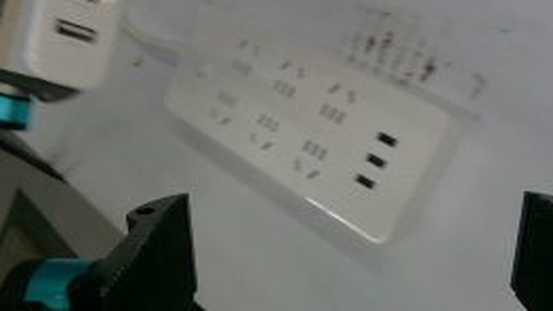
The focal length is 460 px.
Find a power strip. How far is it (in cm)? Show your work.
Location: (341, 137)
Opposite edges: (276, 179), (335, 60)
Span in pixels = √((335 − 276)² + (179 − 60)²) = 133 px
Real span ≈ 8.5 cm
Depth = focal length × real span / span in pixels = 460 × 8.5 / 133 = 29.4 cm
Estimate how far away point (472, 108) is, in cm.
27.3
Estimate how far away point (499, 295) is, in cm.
26.1
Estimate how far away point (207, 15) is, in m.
0.342
